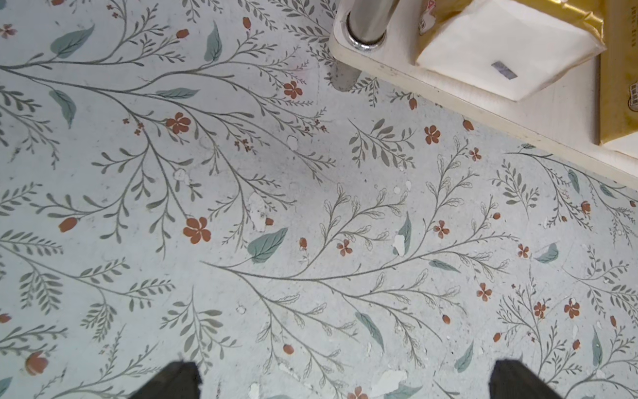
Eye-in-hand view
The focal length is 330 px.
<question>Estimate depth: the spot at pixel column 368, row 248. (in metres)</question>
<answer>0.257 metres</answer>
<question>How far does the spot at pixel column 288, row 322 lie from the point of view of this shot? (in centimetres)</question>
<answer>24.2 centimetres</answer>
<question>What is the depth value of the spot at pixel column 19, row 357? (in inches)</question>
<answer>8.6 inches</answer>
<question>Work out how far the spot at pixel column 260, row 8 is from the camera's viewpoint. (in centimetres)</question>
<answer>27.3 centimetres</answer>
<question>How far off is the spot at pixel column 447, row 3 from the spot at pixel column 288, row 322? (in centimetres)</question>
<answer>21.9 centimetres</answer>
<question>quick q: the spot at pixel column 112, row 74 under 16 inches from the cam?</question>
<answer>yes</answer>
